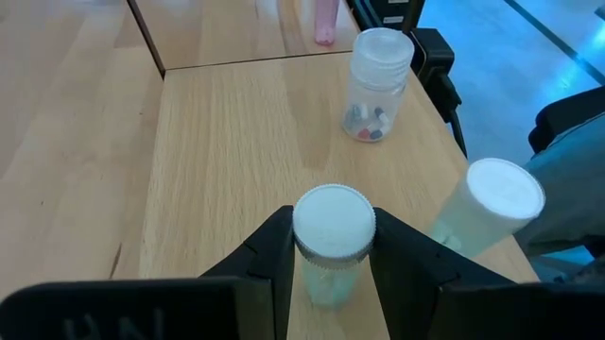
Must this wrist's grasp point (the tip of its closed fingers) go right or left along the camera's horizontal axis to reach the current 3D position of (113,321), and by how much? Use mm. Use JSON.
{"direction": "left", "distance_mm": 33}

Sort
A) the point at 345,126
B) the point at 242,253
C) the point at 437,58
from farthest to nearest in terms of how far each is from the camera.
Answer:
1. the point at 437,58
2. the point at 345,126
3. the point at 242,253

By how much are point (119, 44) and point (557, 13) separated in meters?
2.603

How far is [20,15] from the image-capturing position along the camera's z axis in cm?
37.5

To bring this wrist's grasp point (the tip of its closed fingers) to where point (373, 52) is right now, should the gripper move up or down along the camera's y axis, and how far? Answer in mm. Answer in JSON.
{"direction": "up", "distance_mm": 83}

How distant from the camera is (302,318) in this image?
0.140 metres

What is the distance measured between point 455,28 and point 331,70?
198.8 centimetres

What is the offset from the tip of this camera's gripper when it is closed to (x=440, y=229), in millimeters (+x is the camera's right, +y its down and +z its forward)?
(53, 7, 33)

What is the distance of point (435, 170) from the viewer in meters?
0.192

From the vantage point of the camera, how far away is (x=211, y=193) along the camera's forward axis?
17.8 cm

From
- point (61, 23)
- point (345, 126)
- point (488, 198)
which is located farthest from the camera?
point (61, 23)

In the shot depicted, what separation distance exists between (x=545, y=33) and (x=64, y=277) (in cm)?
247.0

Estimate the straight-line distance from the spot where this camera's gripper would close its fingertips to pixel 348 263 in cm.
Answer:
1.9

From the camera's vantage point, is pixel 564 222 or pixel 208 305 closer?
pixel 208 305

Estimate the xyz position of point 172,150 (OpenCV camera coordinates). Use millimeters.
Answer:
(-85, -15, 196)

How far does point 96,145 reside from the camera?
0.841 ft

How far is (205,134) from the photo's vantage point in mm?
205

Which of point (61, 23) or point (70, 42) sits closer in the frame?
point (70, 42)

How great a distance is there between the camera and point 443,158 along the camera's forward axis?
0.647 feet

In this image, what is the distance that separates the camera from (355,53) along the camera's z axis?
0.166m

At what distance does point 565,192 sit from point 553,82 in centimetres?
139.9

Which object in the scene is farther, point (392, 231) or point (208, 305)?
point (392, 231)

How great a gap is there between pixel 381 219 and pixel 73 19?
0.463 metres

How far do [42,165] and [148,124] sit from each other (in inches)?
3.38

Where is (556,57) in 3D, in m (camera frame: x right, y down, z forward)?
(1.401, -0.649, 1.690)

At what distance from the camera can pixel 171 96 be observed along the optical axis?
226 millimetres

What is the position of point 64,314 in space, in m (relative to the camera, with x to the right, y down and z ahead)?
(-0.029, 0.017, 0.036)
